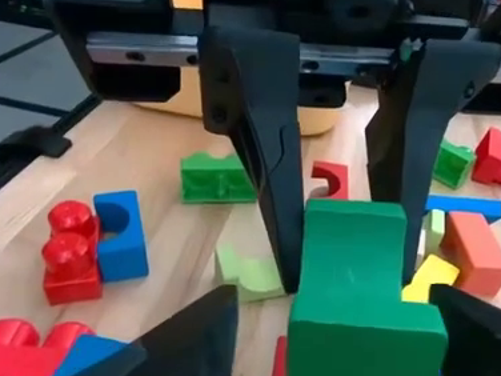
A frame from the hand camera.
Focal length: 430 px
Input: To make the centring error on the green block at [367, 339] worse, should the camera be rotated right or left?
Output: left
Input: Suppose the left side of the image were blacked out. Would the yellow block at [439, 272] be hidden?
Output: no
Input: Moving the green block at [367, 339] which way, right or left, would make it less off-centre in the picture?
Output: left
